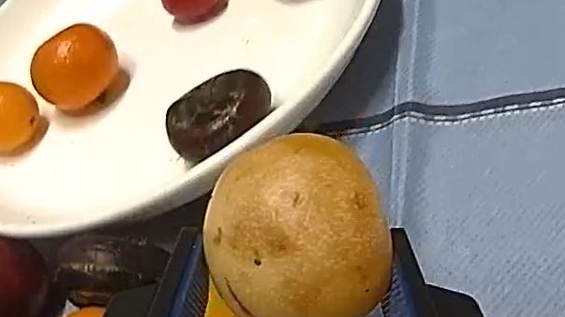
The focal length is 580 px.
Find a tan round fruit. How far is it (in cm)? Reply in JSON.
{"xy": [293, 228], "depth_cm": 10.1}
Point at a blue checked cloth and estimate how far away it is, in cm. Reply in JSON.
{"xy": [512, 97], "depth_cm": 21.0}
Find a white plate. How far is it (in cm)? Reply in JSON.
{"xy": [101, 169], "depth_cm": 24.5}
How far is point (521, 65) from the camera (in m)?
0.218
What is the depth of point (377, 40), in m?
0.257
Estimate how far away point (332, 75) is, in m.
0.199
